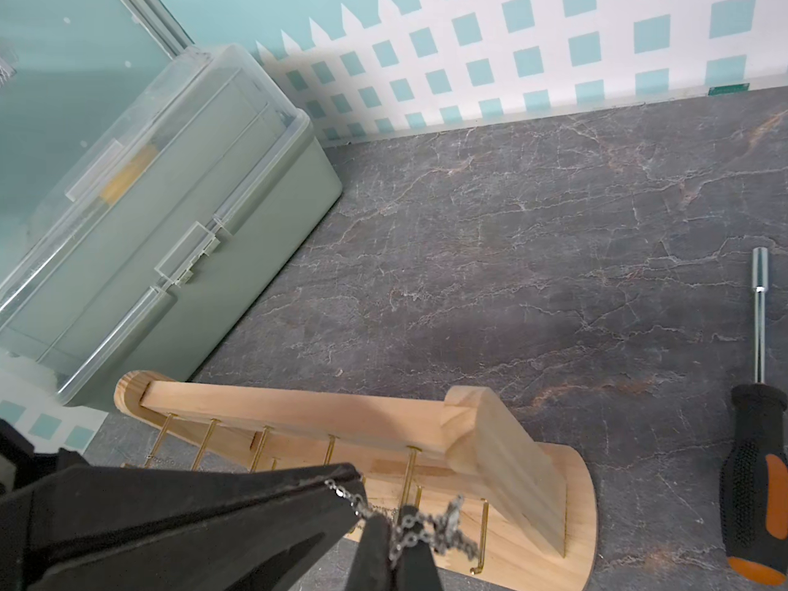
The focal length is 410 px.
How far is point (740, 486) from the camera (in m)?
0.220
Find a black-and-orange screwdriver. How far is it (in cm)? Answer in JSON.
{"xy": [757, 483], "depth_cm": 21.5}
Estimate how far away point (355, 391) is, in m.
0.411
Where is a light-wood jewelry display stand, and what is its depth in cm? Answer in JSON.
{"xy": [429, 453], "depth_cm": 14.9}
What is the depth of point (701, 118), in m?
0.377
